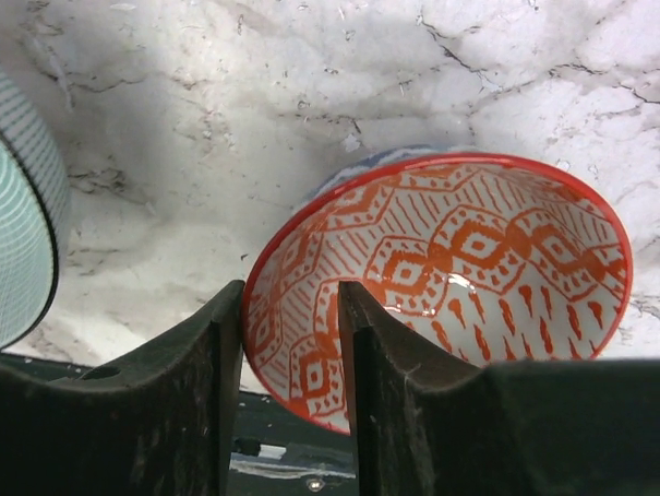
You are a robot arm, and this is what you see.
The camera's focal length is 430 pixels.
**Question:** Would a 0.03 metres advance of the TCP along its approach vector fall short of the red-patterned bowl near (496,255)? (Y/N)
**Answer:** N.

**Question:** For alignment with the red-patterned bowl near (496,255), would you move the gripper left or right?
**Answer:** right

